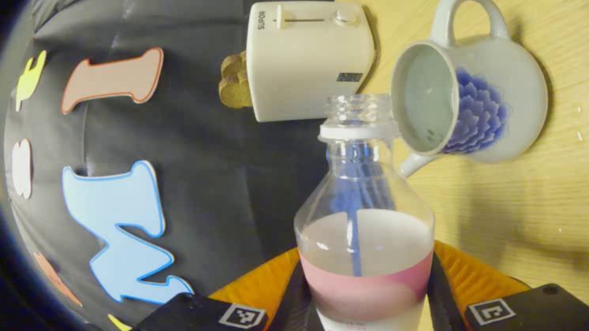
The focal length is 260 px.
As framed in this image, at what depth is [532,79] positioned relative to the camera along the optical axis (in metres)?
0.08

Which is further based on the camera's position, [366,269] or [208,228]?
[208,228]

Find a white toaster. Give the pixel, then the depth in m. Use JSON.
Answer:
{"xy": [306, 61], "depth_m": 0.268}

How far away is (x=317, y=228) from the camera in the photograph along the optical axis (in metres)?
0.10

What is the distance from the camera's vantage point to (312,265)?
0.338 ft

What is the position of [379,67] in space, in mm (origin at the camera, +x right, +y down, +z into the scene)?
(106, -145, 289)

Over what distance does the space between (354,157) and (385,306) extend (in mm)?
78

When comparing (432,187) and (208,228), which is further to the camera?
(208,228)

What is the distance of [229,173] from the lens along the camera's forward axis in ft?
1.53

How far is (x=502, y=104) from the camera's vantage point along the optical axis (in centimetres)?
8.5

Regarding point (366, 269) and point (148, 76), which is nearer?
point (366, 269)

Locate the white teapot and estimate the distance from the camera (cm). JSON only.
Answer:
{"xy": [487, 99], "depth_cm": 8.4}

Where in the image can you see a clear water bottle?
[364, 219]

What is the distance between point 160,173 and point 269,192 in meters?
0.22

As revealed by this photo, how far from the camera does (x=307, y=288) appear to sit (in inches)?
4.56

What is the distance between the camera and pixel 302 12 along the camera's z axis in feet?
0.84

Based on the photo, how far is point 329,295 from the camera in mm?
100

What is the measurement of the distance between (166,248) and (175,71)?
0.41 meters

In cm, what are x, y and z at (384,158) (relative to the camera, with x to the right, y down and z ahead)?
(3.6, -0.3, 9.7)

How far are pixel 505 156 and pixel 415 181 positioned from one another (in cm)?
15.1
